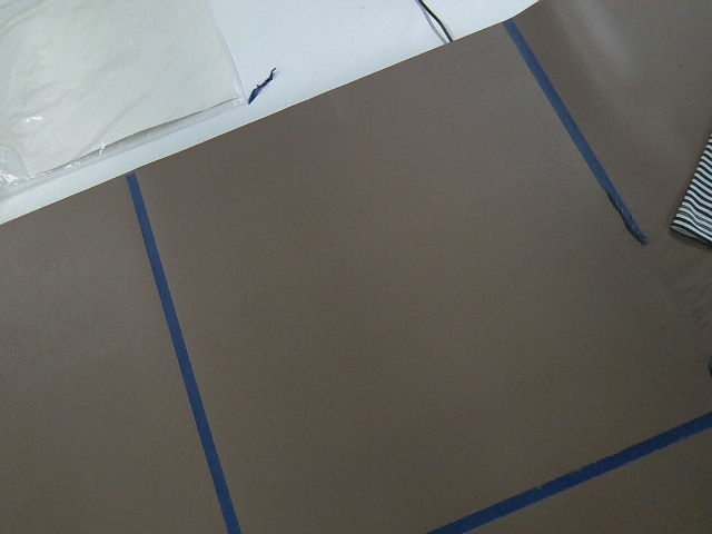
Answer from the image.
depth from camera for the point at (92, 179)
62.1 centimetres
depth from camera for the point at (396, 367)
43.2 centimetres
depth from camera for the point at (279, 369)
44.1 centimetres
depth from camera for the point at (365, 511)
40.5 centimetres
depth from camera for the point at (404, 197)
47.3 centimetres
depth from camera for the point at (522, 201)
46.2 centimetres
